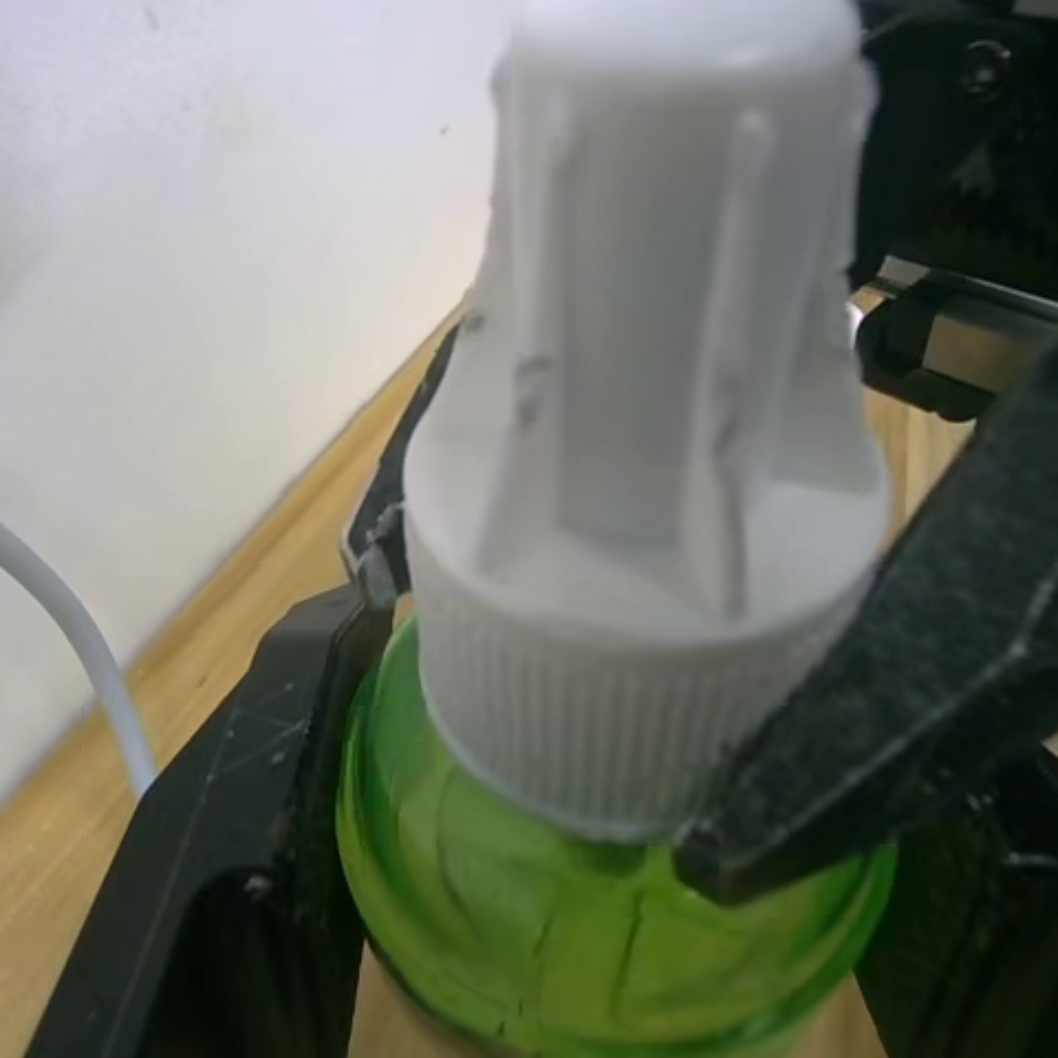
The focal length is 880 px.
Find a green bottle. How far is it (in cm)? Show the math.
Position in the image: (543, 942)
Endpoints: (342, 791), (808, 1013)
Apparent span = √((808 − 342)² + (1013 − 791)²) = 516 px
Actual span ≈ 3.8 cm
Depth = focal length × actual span ÷ apparent span = 880 × 3.8 ÷ 516 = 6.5 cm
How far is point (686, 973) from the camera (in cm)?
6.0
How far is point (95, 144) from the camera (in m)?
0.23
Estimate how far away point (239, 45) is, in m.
0.28
